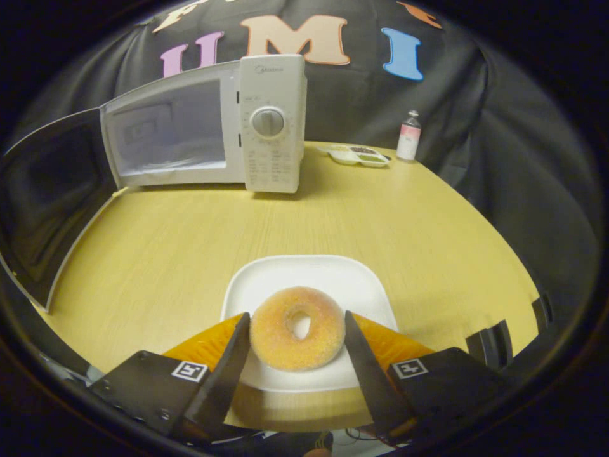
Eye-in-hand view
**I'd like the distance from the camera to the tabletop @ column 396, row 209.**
325 mm

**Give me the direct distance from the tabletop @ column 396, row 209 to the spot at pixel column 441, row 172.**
678 mm

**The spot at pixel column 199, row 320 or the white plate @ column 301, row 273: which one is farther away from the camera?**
The white plate @ column 301, row 273

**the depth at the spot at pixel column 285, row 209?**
307 mm

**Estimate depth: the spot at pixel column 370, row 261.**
226 mm

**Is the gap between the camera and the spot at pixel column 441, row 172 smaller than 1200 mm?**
Yes

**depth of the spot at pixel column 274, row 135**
251 mm

